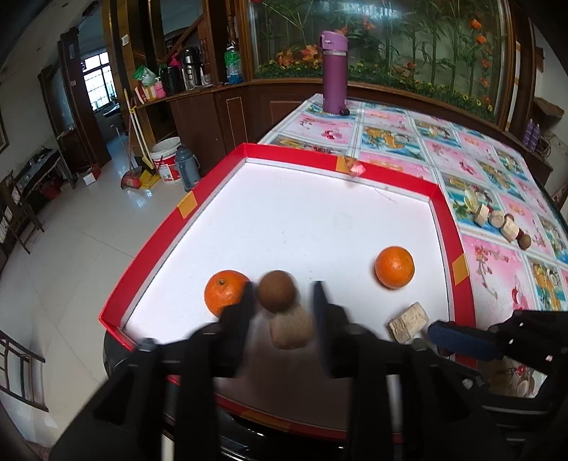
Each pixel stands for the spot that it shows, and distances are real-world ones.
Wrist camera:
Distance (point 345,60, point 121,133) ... 3.892 m.
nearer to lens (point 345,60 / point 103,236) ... Point 345,60.
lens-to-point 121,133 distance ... 2.675 m.
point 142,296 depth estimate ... 0.151 m.
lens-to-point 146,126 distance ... 1.499 m.
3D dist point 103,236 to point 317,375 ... 1.863 m.
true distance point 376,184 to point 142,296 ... 0.275 m.
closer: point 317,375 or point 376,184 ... Point 317,375.
